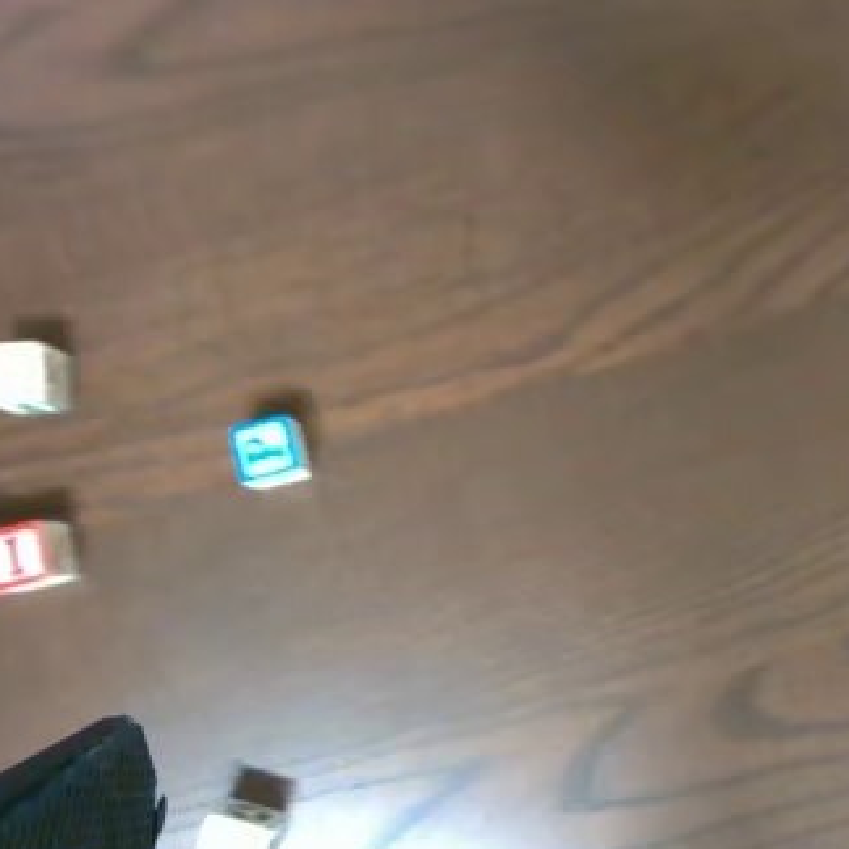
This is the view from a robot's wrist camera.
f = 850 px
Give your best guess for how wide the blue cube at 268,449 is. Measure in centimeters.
3.6 cm

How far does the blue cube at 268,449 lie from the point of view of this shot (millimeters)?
425 mm

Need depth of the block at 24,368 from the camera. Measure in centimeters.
42.3 cm

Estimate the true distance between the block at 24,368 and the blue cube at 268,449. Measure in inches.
5.1 in

